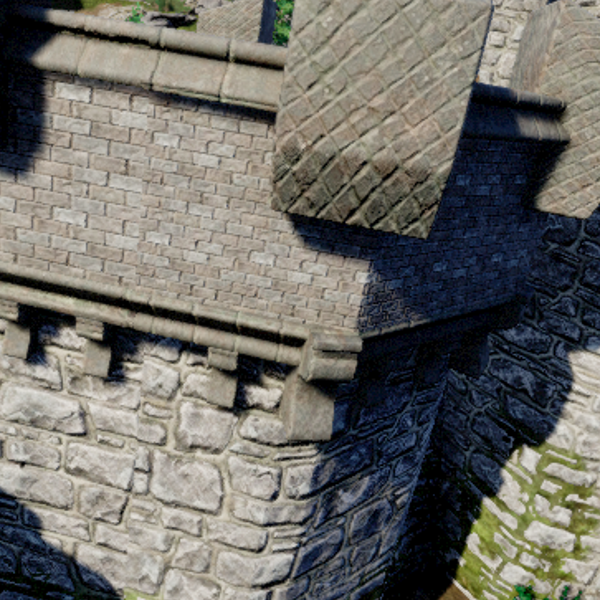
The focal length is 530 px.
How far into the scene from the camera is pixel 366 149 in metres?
3.89

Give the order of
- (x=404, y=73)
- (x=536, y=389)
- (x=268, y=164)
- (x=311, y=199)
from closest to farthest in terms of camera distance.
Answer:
(x=404, y=73) < (x=311, y=199) < (x=268, y=164) < (x=536, y=389)

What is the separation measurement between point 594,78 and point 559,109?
1.56 feet

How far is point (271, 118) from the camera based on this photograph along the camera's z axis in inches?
178

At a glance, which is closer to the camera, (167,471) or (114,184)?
(114,184)

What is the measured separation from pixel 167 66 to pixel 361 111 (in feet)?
6.03

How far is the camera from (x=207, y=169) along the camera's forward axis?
477cm

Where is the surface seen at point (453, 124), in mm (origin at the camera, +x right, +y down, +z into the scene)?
(1112, -1288, 3740)

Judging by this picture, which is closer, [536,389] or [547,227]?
[547,227]

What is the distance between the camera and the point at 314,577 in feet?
26.4

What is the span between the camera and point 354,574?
8.79 m

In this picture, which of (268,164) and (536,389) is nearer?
(268,164)

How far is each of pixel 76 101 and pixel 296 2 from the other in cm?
233

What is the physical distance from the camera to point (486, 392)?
11869 millimetres

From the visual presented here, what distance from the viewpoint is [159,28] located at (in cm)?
431

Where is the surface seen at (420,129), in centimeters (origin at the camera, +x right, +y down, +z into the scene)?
(88, -127, 378)

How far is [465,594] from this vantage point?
13.3 metres

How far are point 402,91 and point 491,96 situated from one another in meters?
1.67

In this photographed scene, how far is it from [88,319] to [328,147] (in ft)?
11.0

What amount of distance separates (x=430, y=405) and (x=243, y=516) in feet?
9.98

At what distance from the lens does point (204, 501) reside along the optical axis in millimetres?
7006

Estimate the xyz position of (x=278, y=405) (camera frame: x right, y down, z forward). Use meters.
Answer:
(-0.26, 1.17, 6.28)

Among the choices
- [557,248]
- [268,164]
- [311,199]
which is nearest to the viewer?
[311,199]
